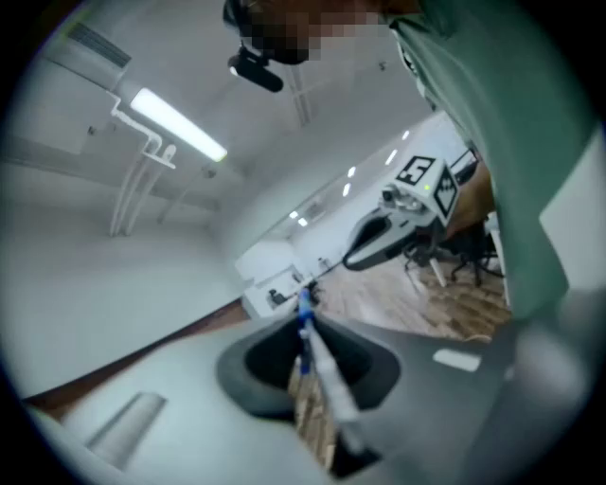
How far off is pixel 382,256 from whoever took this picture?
0.17 meters
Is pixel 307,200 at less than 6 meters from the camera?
Yes
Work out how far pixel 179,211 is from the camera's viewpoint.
1.87 meters
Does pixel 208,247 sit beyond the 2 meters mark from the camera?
Yes
